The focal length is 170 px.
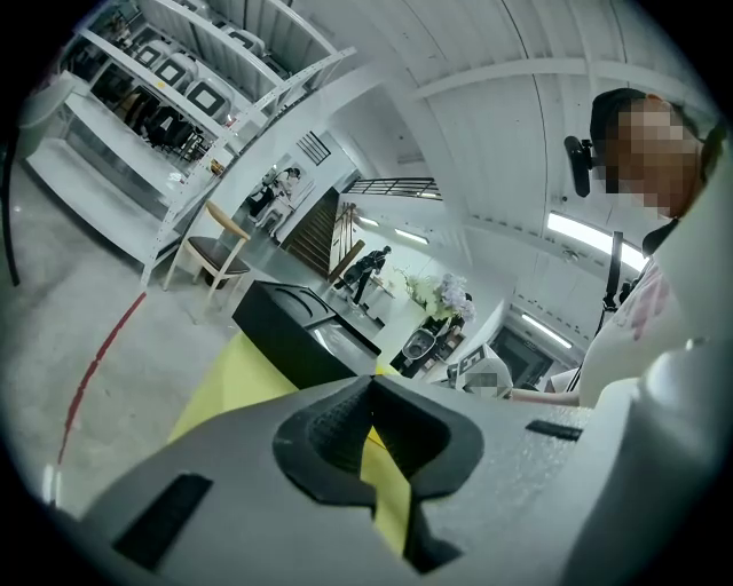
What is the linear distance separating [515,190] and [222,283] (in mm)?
3418

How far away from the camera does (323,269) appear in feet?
13.510

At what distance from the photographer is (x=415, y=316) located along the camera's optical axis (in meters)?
0.528

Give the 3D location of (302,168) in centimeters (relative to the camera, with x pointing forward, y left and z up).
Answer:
(544.6, 243.2, 460.3)

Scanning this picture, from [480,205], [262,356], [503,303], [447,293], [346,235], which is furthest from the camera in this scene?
[346,235]

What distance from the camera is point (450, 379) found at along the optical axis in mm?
286

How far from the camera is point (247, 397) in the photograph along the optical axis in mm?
158

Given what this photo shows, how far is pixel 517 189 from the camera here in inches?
60.63

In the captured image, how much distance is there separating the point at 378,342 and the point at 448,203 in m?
2.745

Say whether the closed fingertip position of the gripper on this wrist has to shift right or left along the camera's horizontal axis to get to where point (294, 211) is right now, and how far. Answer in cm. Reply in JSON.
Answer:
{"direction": "left", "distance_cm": 161.7}

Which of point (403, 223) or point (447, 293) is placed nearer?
point (447, 293)

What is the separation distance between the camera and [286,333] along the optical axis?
236 mm

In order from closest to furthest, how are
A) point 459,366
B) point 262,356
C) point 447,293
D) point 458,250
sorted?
point 262,356 → point 459,366 → point 447,293 → point 458,250

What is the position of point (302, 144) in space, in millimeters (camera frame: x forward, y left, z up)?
(4967, 2374, 5372)

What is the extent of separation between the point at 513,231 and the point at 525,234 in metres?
0.173

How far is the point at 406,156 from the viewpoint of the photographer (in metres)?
6.164

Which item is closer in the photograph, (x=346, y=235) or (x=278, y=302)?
(x=278, y=302)

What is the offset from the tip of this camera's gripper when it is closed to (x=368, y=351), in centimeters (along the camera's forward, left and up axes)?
(29.1, 0.8, -9.0)

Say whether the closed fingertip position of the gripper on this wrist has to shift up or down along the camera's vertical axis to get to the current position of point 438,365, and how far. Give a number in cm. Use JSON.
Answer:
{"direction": "down", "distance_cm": 130.0}

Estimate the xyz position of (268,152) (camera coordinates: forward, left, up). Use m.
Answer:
(1.063, 0.806, 1.129)

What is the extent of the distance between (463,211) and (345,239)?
2.994 m

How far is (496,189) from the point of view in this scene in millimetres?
1794

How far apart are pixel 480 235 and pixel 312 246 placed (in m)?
3.573

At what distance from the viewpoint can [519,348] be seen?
4.190 metres

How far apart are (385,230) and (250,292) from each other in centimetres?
548.4

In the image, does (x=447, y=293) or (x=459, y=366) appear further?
(x=447, y=293)

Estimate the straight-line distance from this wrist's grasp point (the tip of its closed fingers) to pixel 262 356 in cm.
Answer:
22.0
